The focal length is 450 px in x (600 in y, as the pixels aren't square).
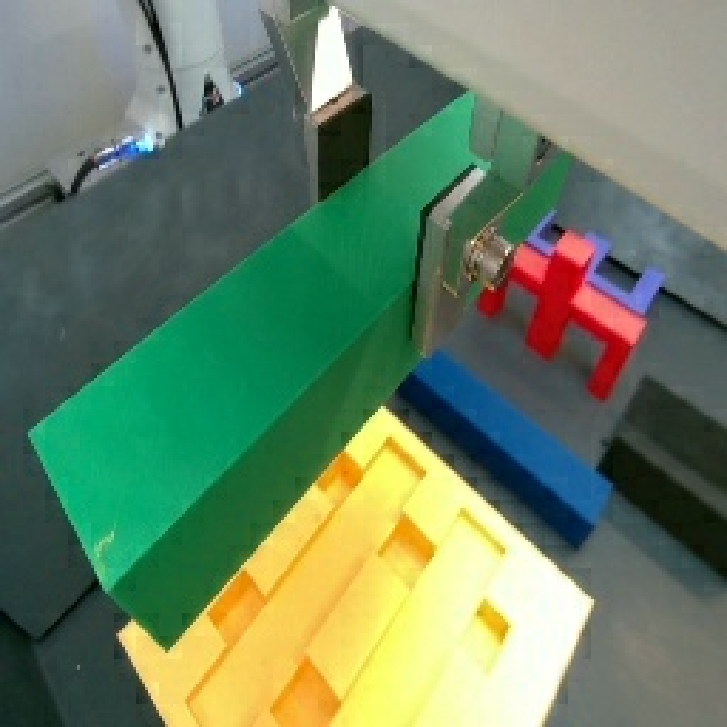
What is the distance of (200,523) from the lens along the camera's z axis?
95mm

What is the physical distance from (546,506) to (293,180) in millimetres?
345

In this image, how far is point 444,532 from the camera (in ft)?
1.080

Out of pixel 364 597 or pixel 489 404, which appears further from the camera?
pixel 489 404

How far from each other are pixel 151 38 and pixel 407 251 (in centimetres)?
48.4

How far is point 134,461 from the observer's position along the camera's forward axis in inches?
3.69

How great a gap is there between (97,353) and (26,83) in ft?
1.774

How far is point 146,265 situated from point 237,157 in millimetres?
121

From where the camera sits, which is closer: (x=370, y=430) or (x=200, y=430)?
(x=200, y=430)

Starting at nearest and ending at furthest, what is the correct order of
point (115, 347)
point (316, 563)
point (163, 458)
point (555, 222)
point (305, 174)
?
point (163, 458) < point (316, 563) < point (115, 347) < point (305, 174) < point (555, 222)

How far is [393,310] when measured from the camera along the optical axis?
0.398ft

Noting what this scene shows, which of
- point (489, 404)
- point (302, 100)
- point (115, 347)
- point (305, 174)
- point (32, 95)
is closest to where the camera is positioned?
point (302, 100)

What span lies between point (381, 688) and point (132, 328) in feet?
0.964

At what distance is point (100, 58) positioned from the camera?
746mm

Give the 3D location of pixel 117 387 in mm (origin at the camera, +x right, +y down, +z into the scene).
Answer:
(-55, 4, 102)

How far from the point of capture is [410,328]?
0.133 metres

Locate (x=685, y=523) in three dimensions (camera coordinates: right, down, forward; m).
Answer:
(0.275, 0.098, 0.366)

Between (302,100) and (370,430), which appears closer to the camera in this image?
(302,100)

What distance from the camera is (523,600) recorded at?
0.998ft

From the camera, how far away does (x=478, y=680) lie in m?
0.280

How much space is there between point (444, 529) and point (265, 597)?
0.440 ft

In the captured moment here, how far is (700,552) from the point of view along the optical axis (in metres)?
0.369

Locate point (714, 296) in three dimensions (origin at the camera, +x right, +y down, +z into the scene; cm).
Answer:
(41.0, -6.0, 50.2)
